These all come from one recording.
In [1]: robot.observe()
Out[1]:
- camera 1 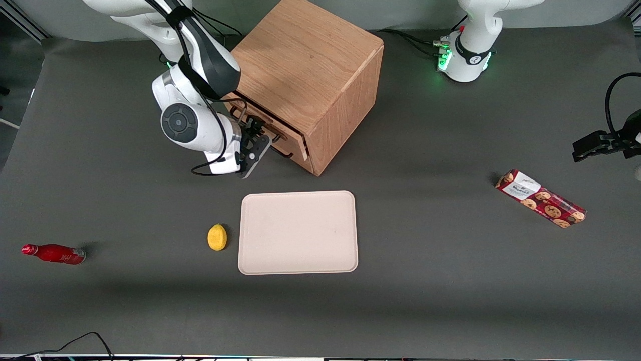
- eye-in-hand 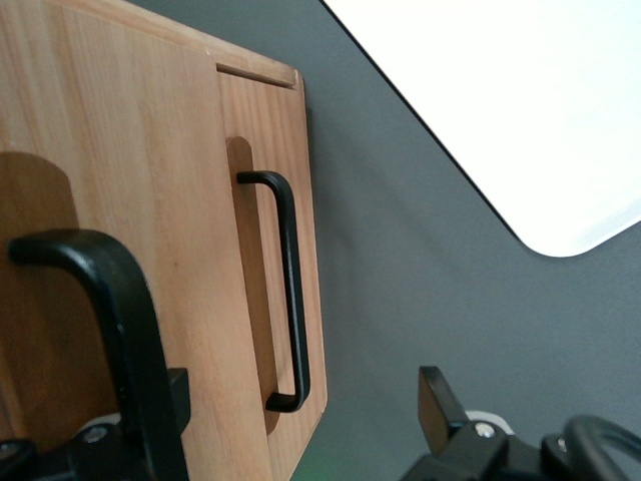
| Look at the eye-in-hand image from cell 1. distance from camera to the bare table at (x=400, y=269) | 36.0 centimetres. |
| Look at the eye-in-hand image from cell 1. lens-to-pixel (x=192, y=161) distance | 18.2 centimetres. |
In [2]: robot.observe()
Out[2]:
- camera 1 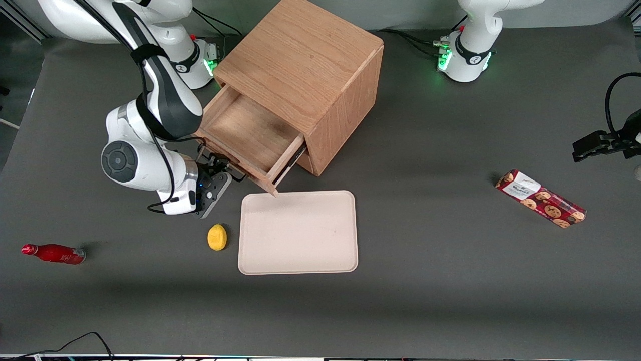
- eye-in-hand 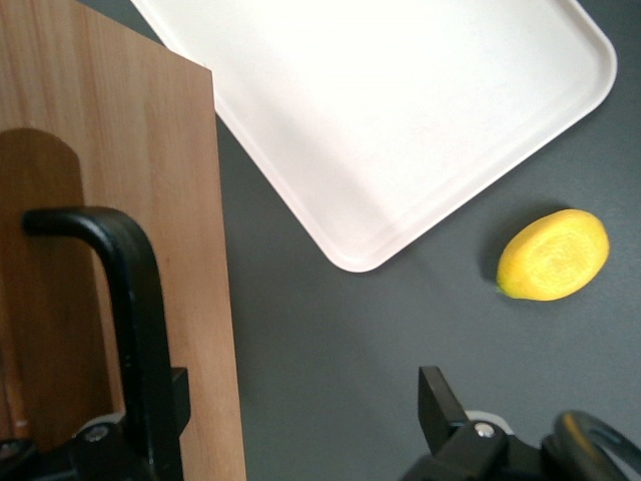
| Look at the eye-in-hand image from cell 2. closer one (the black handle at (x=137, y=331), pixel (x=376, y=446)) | The black handle at (x=137, y=331). |
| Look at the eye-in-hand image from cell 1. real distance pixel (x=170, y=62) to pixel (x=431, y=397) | 17.1 centimetres. |
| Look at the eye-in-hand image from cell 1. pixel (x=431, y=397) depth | 11.8 centimetres. |
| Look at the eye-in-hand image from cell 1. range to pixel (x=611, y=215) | 28.9 centimetres. |
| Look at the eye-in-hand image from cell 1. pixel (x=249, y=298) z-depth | 25.4 centimetres. |
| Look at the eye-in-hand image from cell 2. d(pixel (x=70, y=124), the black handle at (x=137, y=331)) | 7.6 centimetres. |
